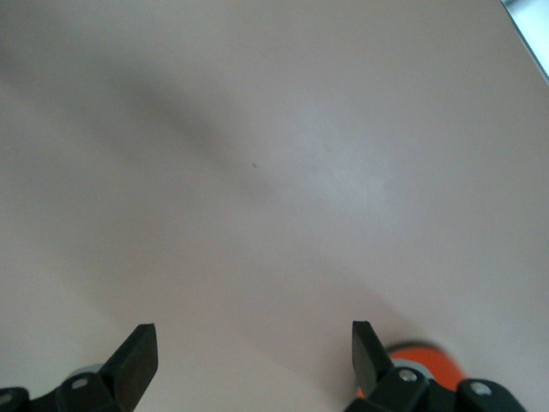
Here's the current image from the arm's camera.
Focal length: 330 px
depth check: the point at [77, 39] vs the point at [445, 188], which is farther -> The point at [445, 188] is the farther one.
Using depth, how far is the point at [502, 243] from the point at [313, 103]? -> Approximately 36 cm.
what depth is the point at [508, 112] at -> Its depth is about 45 cm.
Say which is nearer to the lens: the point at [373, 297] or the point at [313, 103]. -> It looks like the point at [313, 103] is nearer.
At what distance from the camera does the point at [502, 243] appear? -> 50 cm.
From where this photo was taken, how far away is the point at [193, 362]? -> About 53 cm from the camera.
